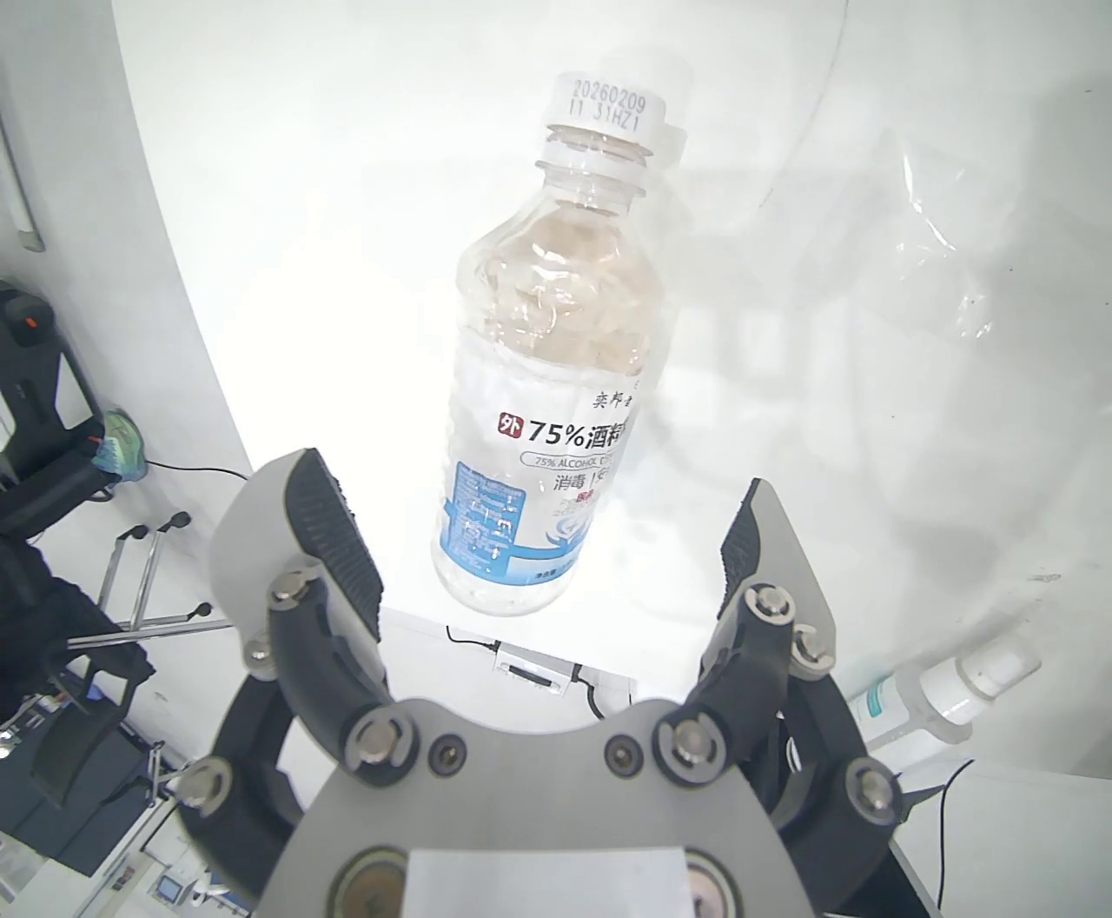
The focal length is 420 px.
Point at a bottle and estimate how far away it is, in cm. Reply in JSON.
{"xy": [556, 349], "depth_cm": 11.3}
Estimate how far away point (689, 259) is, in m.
0.144
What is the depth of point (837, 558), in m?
0.187
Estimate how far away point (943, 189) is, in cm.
11.3
